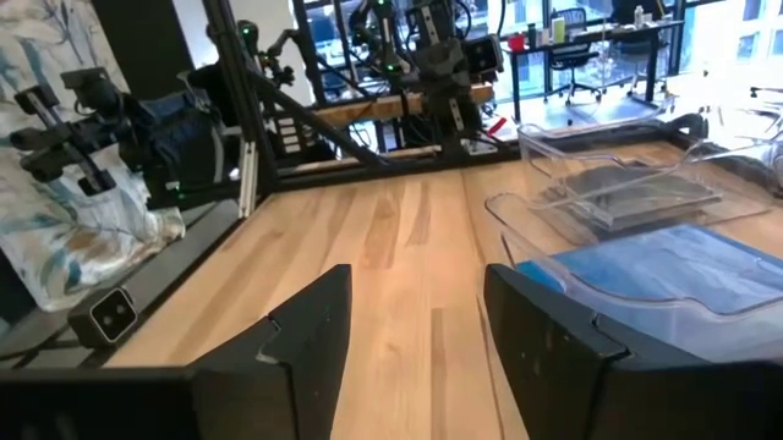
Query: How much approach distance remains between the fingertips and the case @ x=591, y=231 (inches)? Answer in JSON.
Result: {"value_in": 13}
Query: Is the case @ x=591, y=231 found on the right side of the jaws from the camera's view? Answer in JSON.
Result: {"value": true}
